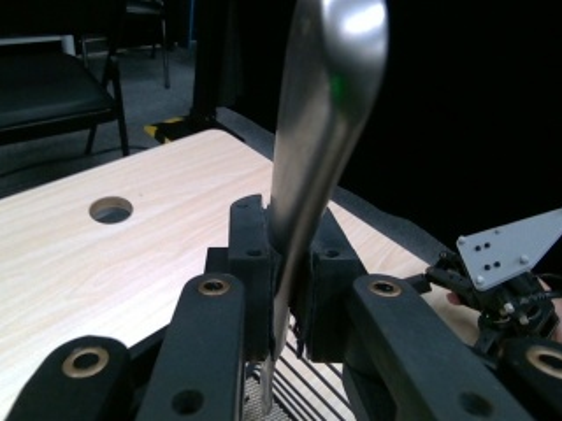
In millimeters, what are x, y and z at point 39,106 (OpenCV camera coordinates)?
(-620, -269, 922)

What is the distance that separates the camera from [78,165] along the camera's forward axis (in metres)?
1.383

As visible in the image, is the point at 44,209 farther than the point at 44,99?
No

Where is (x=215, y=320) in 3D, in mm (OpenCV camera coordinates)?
(-11, 18, 62)

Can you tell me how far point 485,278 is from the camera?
30.2cm

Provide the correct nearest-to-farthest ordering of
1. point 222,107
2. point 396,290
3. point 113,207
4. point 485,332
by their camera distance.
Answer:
point 396,290 → point 485,332 → point 113,207 → point 222,107

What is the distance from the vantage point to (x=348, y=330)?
3.27 inches

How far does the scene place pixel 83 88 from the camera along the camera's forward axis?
104.1 centimetres

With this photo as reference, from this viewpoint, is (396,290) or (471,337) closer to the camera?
(396,290)

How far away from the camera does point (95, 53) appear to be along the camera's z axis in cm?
210.0

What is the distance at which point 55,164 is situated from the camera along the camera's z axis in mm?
1369

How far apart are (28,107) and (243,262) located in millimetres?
1077

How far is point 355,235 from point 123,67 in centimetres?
209.3

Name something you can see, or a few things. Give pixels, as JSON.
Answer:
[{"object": "table knife", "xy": [317, 142]}]

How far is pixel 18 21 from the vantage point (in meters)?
0.785

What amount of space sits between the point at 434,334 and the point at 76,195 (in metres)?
0.464

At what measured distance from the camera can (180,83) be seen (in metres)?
2.103

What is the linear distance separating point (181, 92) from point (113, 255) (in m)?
1.825
